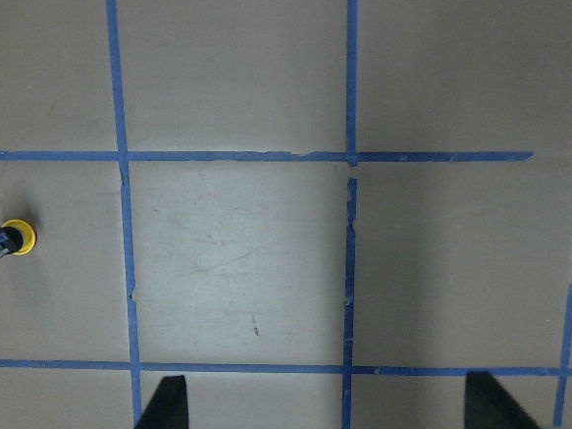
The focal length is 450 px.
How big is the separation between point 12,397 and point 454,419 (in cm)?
51.6

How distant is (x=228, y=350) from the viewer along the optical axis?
514 mm

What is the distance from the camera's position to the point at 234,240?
1.616ft

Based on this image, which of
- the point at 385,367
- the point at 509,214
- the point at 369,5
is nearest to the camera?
the point at 369,5

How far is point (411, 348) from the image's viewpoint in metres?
0.508

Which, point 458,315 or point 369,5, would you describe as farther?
point 458,315

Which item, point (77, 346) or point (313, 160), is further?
point (77, 346)

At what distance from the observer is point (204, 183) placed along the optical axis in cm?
48.4

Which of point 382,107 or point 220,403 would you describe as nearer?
point 382,107

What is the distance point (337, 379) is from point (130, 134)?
35.3cm

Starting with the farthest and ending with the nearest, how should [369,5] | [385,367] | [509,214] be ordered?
[385,367] > [509,214] > [369,5]

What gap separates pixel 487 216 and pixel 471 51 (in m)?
0.169

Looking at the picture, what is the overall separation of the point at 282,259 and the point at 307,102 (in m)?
0.168

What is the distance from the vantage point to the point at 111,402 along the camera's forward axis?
52.8 centimetres

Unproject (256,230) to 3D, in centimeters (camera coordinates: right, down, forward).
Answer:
(-3.2, 1.7, 49.0)

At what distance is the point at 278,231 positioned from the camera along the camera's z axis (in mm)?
490

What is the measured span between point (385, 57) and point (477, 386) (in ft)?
1.270

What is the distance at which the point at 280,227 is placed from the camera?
489 millimetres

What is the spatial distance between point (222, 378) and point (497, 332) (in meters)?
0.314

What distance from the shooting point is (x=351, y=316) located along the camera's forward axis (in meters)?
0.503

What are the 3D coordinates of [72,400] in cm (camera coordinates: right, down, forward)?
(-25.0, 21.7, 52.9)

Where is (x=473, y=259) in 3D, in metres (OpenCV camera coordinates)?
(0.202, 0.049, 0.489)

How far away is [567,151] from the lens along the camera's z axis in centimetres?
46.8
